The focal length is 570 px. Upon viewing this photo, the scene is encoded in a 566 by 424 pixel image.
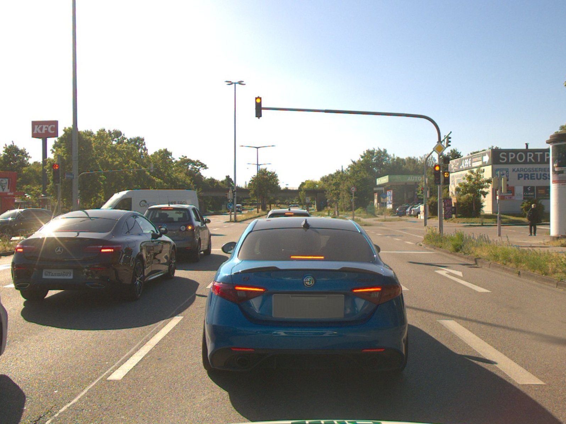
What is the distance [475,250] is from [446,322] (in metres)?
11.2

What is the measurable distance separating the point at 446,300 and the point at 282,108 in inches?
640

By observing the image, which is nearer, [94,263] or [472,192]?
[94,263]

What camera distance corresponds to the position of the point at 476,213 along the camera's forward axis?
54322mm

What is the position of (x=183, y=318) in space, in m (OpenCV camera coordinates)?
(-1.38, 1.41, 8.00)

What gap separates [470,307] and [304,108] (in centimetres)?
1661

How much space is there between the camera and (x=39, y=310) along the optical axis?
8646 mm

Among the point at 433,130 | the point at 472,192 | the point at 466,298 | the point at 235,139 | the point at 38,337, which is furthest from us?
the point at 235,139

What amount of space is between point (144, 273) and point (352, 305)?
6.05 m

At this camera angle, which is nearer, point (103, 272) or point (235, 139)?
point (103, 272)

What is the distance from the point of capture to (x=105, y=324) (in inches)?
304

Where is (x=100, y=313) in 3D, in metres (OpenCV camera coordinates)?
(-2.61, 1.40, 8.32)

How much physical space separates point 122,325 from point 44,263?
6.07ft

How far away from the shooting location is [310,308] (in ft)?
15.2

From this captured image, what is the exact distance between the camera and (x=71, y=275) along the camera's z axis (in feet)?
28.2

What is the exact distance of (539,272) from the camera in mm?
12944

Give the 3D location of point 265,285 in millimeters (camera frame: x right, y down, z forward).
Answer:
(-136, 557, 4548)

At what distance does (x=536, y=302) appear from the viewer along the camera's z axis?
31.8 feet

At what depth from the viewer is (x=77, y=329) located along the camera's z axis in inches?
286

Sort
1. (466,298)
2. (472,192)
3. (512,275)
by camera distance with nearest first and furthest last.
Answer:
1. (466,298)
2. (512,275)
3. (472,192)

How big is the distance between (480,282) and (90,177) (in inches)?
2581

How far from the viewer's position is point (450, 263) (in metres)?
16.6

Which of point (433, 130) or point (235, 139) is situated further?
point (235, 139)
